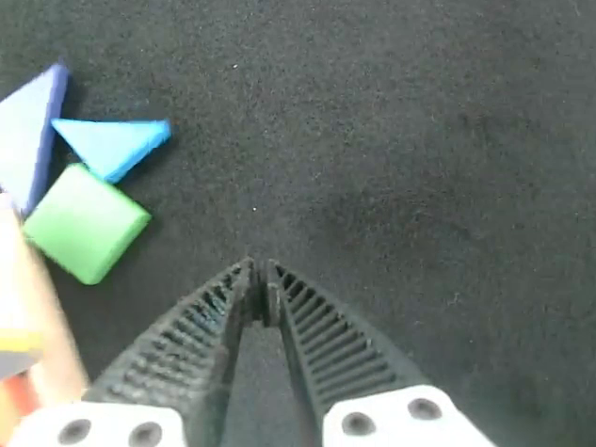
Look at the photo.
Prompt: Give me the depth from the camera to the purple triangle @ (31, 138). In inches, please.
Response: approx. 7.1 in

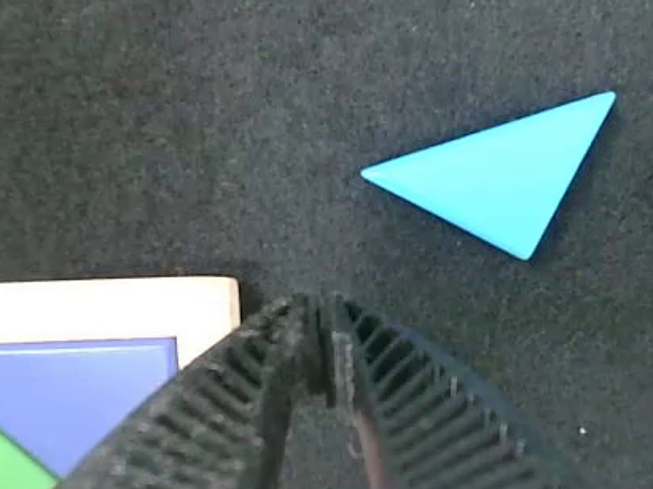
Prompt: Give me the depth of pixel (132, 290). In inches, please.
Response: approx. 5.5 in

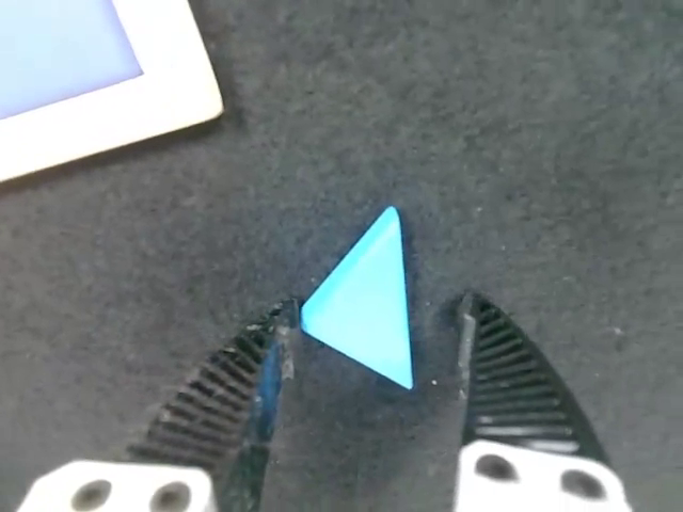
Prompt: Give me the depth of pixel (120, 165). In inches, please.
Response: approx. 4.1 in

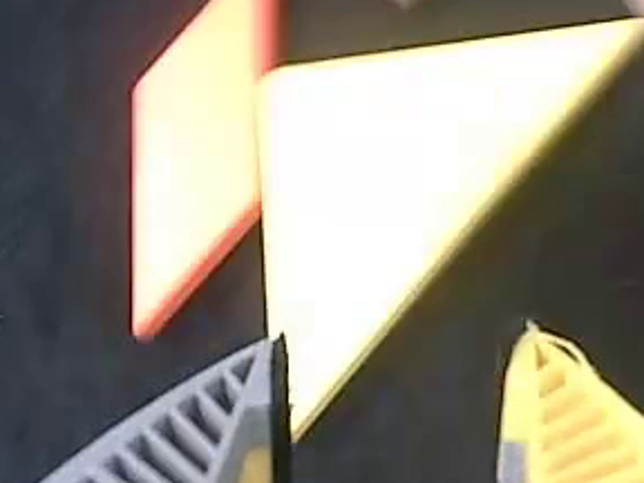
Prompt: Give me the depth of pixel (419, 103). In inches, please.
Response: approx. 7.2 in

